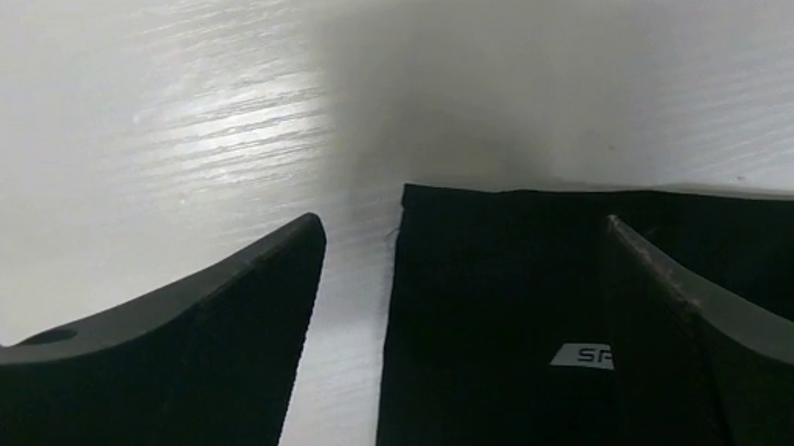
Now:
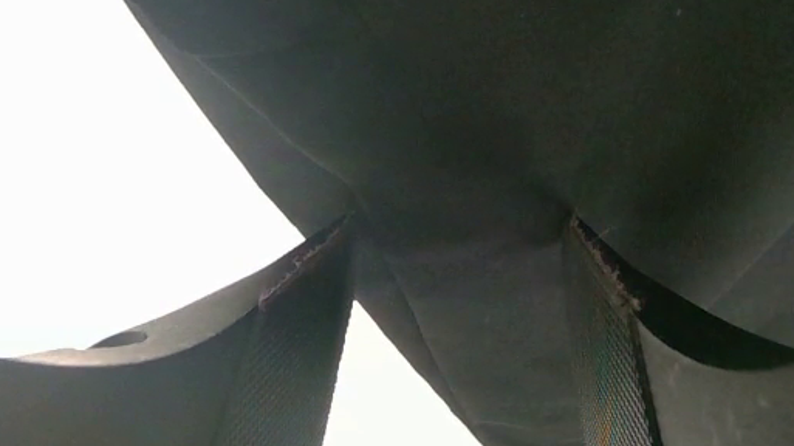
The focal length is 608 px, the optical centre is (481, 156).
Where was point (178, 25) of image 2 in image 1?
out of view
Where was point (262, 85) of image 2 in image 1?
out of view
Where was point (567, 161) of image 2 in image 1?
out of view
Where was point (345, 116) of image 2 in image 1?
out of view
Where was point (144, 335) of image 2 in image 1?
on the gripper
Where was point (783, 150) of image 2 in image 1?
out of view
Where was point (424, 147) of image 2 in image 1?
out of view
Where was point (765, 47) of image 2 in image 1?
out of view
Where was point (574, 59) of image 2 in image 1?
out of view
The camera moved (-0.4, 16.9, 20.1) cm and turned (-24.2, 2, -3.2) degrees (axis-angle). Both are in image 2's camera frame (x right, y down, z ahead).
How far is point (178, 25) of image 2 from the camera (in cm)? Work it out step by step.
In image 1: out of view, so can't triangulate
Depth ≈ 11.2 cm
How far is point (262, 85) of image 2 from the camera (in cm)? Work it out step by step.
In image 1: out of view, so can't triangulate
Depth ≈ 11.8 cm
